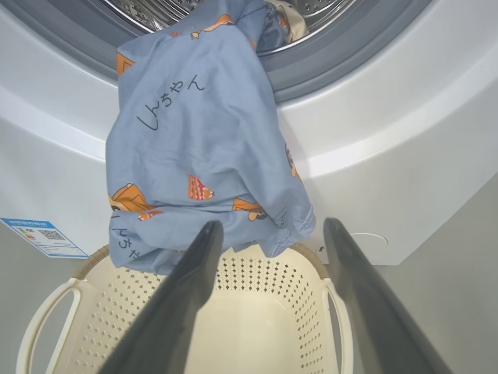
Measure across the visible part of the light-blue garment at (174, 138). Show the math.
Physical size ≈ 12.1 cm
Edges: (106, 149), (277, 123)
Apparent size = √((277 − 106)² + (149 − 123)²) = 173 px
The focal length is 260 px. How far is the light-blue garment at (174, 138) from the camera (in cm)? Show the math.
Depth = focal length × physical size / apparent size = 260 × 12.1 / 173 = 18.2 cm
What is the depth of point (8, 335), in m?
0.34
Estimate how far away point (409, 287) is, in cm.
40.6
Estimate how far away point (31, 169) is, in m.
0.23
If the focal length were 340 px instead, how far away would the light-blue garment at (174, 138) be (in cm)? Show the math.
Depth = focal length × physical size / apparent size = 340 × 12.1 / 173 = 23.8 cm
